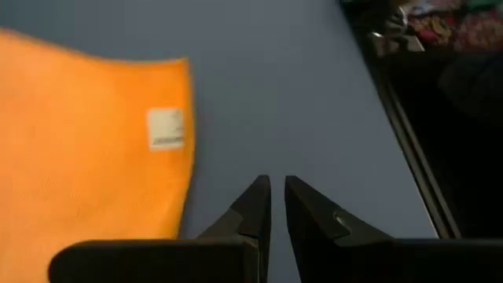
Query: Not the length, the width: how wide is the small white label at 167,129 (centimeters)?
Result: 2.4 centimeters
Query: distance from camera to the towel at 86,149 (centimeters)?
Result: 15.5 centimeters
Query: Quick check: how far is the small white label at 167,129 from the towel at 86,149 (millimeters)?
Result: 49 millimeters
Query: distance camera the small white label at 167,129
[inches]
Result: 6.6 inches
